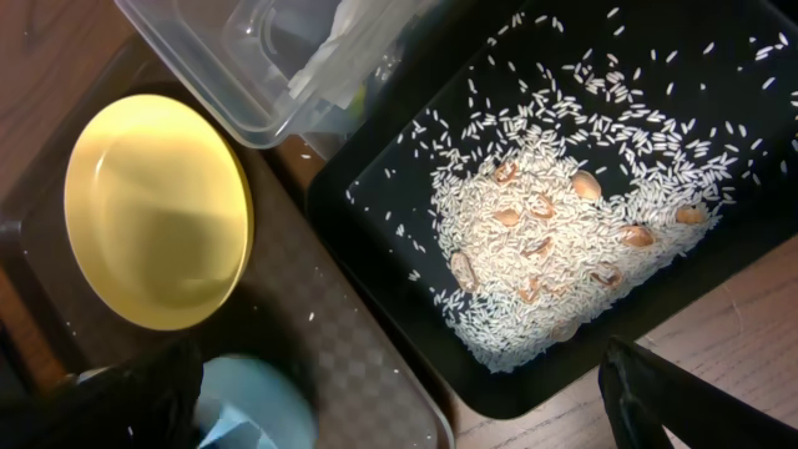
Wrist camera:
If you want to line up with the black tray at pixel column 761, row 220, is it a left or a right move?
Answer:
Right
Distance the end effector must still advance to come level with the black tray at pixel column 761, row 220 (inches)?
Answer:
Approx. 4.8 in
